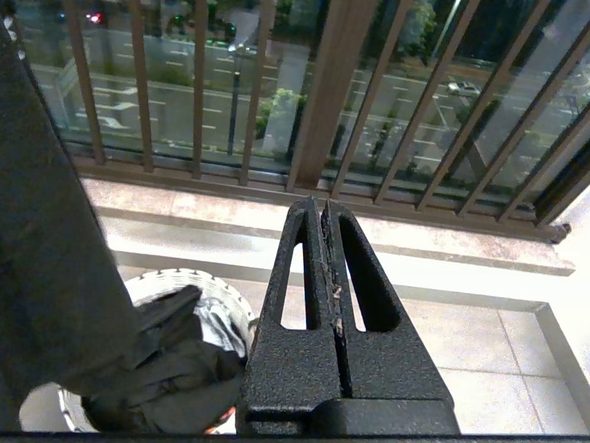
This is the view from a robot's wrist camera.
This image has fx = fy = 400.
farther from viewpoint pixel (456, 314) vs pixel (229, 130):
pixel (456, 314)
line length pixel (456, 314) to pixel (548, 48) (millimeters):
847
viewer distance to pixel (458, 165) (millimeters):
1097
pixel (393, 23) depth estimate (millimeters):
800
